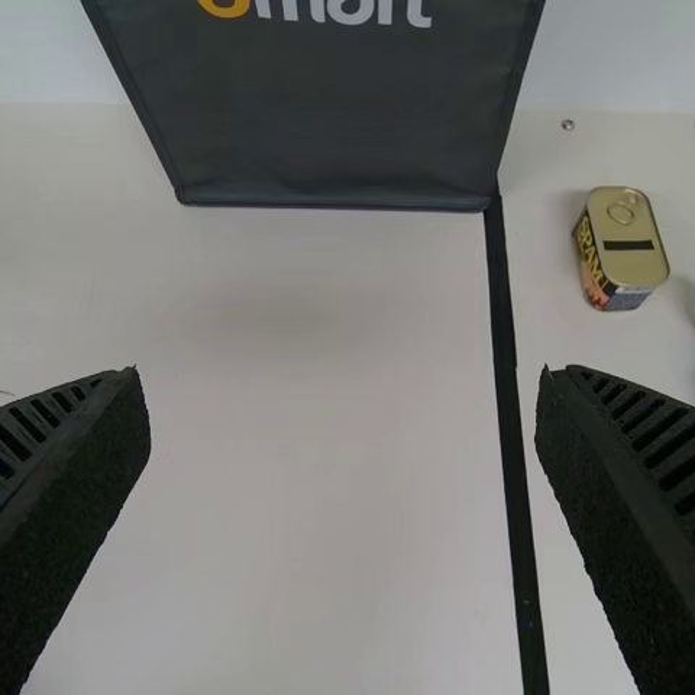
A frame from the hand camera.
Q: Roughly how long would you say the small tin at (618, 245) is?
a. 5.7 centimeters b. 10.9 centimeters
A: b.
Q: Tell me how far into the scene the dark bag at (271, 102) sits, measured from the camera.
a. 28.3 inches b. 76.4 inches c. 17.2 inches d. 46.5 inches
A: c.
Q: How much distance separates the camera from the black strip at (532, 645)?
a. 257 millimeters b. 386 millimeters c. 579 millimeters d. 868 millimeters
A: b.
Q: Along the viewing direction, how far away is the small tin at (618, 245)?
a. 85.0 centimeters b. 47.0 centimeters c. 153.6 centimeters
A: b.
